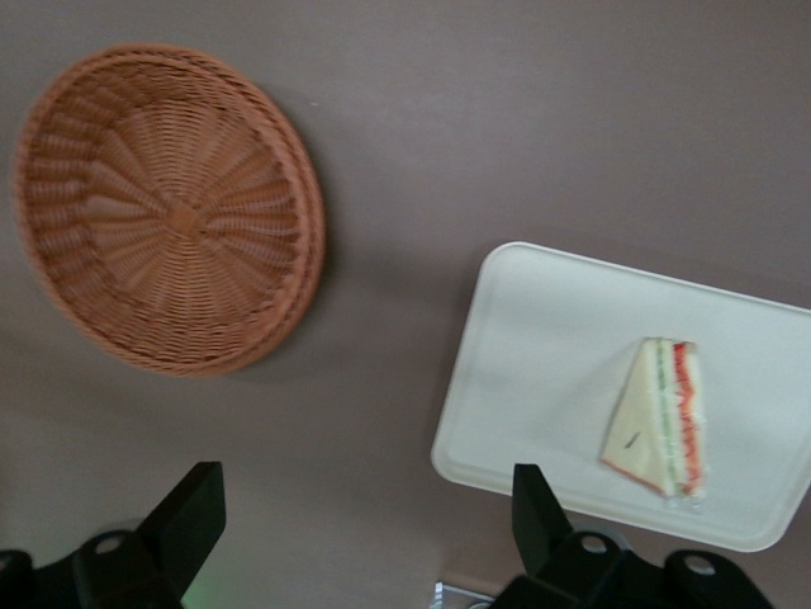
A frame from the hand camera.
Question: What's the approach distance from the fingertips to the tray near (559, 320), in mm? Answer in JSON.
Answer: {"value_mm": 323}

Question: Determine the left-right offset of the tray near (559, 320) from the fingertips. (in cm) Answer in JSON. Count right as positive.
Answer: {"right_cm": 16.2}

